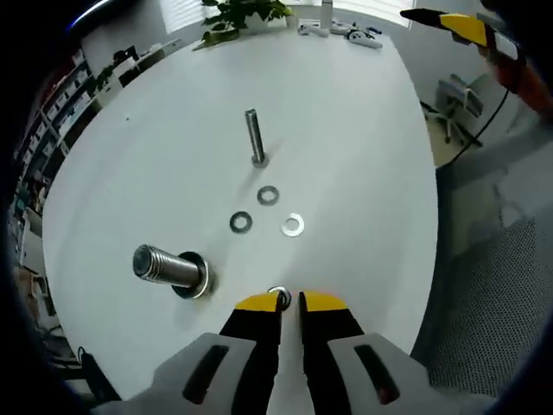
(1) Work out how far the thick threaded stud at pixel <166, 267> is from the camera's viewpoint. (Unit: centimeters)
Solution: 8.0 centimeters
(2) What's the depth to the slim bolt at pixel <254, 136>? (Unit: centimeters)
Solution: 14.1 centimeters
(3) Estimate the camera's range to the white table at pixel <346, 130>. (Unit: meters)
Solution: 0.198 meters
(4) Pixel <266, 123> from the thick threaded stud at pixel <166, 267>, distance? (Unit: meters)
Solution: 0.189 meters
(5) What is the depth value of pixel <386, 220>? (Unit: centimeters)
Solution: 14.9 centimeters
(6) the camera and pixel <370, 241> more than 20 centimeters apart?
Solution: no
